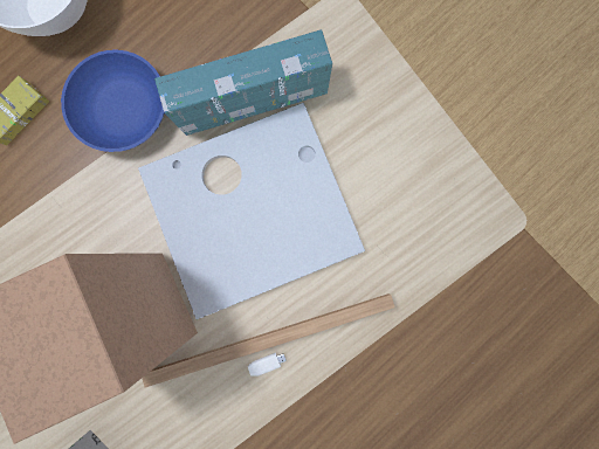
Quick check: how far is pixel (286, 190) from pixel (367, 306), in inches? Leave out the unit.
5.5
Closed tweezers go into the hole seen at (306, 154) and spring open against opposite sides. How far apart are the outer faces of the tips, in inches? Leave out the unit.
0.7
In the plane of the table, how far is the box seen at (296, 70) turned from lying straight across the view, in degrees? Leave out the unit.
17
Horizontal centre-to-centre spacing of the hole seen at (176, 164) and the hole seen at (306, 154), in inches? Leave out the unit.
5.1
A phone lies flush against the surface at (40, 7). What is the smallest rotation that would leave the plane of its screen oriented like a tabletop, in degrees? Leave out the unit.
0
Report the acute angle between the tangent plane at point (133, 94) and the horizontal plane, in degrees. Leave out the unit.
0
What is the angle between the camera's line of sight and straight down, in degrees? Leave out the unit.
4
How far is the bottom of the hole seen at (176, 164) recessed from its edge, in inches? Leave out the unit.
0.2
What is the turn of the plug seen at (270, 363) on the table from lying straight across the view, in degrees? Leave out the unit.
21
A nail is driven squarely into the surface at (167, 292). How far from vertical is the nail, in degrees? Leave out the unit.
90
